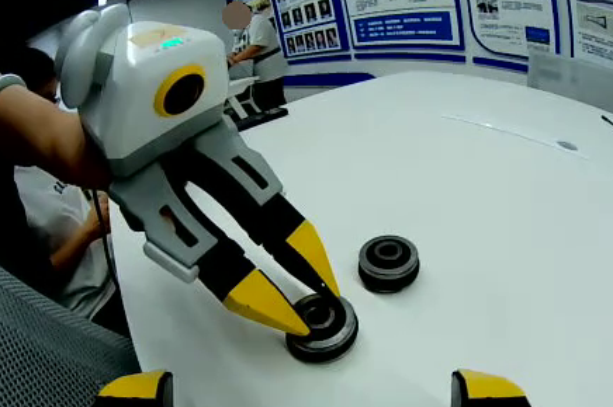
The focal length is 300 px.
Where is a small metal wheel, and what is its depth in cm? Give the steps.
Position in the image: (388, 257)
Opposite edges: (359, 263), (418, 263)
Size in the image = 418 − 359 = 59 px
Physical size ≈ 4.0 cm
Depth = focal length × physical size / size in the image = 300 × 4.0 / 59 = 20.3 cm
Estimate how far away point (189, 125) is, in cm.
13.8
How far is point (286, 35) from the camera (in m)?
2.961
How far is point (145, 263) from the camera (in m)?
0.277
